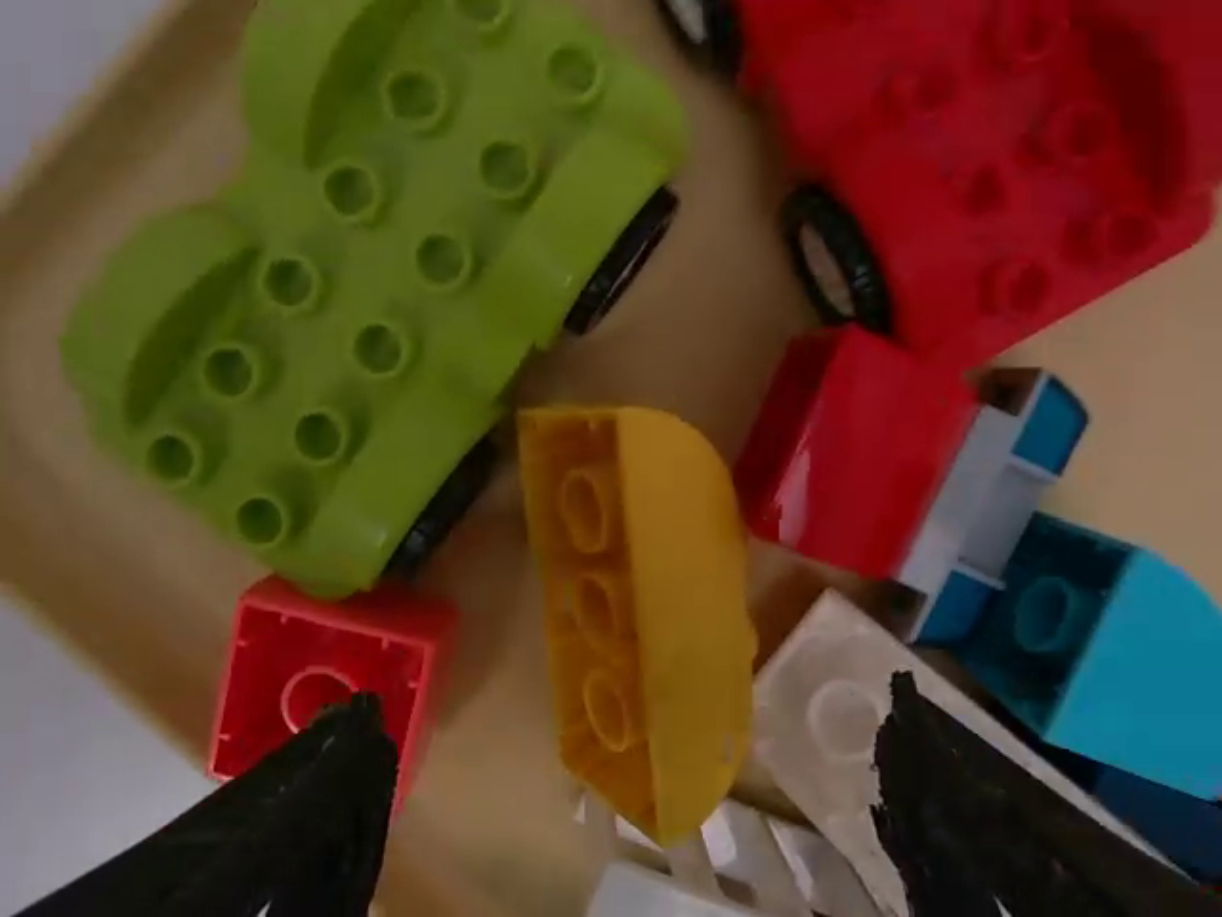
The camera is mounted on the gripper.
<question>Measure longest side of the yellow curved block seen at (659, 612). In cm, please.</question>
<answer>Roughly 6 centimeters</answer>
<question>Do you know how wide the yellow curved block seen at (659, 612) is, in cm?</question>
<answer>Roughly 3 centimeters</answer>
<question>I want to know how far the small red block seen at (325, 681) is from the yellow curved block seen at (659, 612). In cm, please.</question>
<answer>Roughly 6 centimeters</answer>
